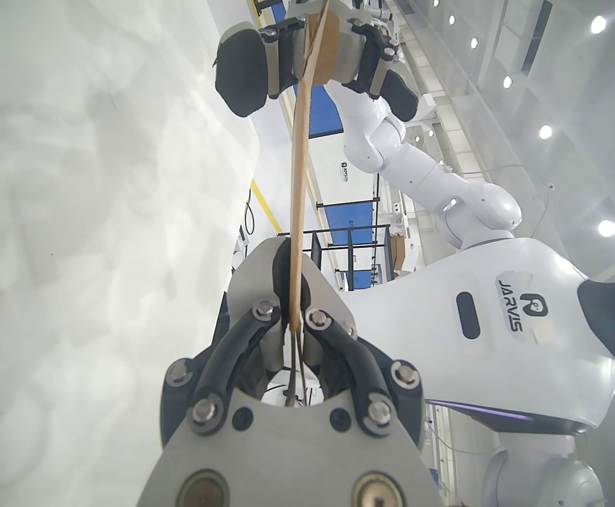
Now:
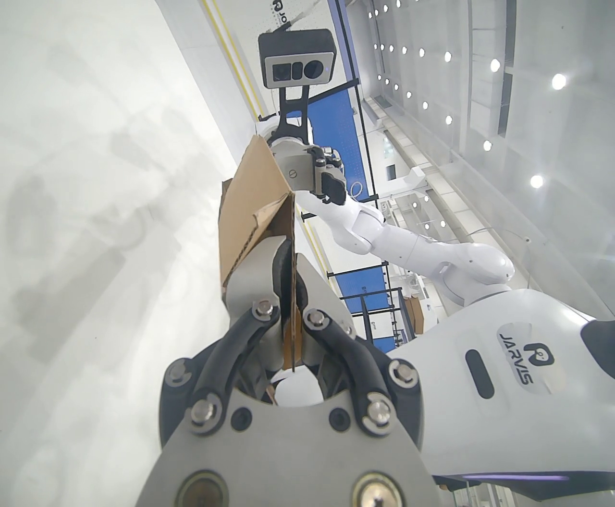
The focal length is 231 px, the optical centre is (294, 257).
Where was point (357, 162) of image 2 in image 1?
hidden
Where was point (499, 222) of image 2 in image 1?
[497, 169]
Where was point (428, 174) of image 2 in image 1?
[439, 104]
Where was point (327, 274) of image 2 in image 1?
[317, 205]
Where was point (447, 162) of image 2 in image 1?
[461, 93]
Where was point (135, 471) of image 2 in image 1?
[116, 393]
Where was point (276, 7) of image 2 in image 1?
out of view
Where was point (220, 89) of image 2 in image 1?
out of view
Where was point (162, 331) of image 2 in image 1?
[136, 250]
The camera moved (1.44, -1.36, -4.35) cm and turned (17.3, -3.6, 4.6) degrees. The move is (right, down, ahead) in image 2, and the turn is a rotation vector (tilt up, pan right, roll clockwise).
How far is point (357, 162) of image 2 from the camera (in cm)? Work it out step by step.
Match in image 1: hidden, so can't triangulate
Depth ≈ 290.5 cm
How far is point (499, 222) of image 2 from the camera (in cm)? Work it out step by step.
Match in image 1: (497, 169)
Lens distortion: too large to triangulate
Depth ≈ 419.9 cm
